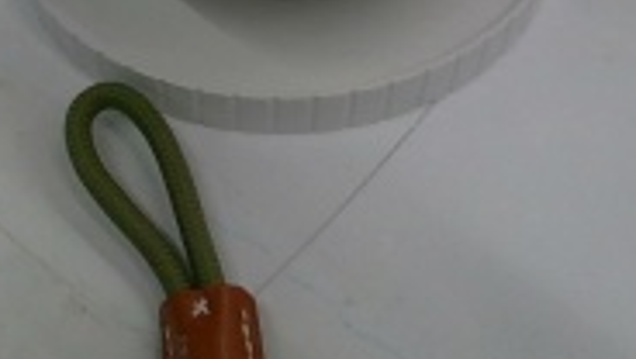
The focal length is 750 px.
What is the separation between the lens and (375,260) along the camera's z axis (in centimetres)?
18.8

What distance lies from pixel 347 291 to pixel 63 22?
108 mm

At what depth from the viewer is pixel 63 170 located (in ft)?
0.643

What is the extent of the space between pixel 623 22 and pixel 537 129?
0.157 ft

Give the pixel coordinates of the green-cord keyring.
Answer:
(191, 281)

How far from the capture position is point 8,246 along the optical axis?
0.601ft

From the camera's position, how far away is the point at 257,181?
0.198 meters

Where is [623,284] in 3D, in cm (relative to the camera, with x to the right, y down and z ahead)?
(7.2, 2.6, 18.9)

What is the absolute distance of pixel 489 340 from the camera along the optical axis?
0.179 metres

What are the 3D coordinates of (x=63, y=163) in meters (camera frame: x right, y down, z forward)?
(-0.069, -0.004, 0.197)

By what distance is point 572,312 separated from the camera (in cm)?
18.4

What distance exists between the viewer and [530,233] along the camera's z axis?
19.4 centimetres

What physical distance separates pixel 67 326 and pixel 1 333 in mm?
16

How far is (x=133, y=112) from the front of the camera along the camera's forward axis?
0.638ft

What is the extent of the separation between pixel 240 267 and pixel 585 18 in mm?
126

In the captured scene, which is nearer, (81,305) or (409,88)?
(81,305)

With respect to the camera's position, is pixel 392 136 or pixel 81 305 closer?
pixel 81 305

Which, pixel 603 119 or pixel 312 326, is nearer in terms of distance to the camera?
pixel 312 326
